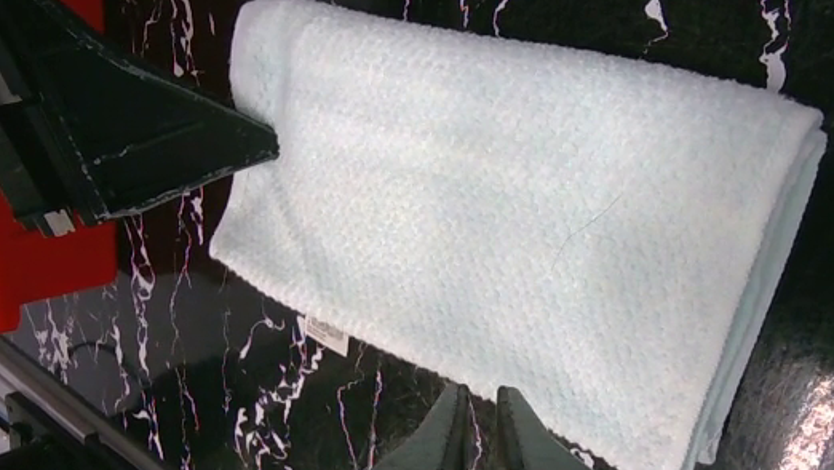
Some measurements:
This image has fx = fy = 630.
1. What distance along the pointing axis separates the jaws from the towel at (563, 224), in inches? Reply in plain English.
Ignoring sideways offset, the towel is ahead of the fingertips along the gripper's axis by 3.0 in.
2. Along the approach vector, what's the offset from the TCP to the red tray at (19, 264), in inches? Reply in plain English.
The fingertips would come level with the red tray after a forward move of 6.5 in.
3. left or right of the jaws: the towel
Reply in plain English.
With respect to the fingers, the towel is located on the right.
